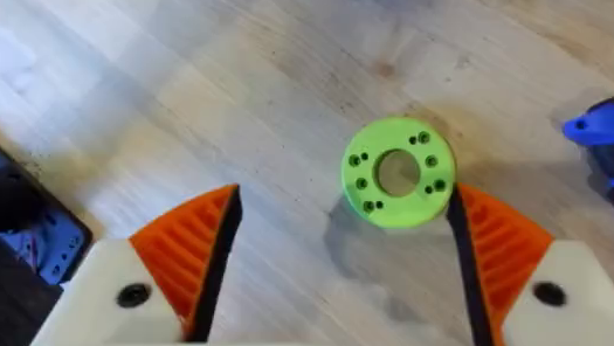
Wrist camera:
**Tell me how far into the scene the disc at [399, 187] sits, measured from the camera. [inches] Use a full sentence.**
In camera coordinates, the disc at [399, 187] has a depth of 13.6 in.

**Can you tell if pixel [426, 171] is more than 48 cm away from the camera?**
no

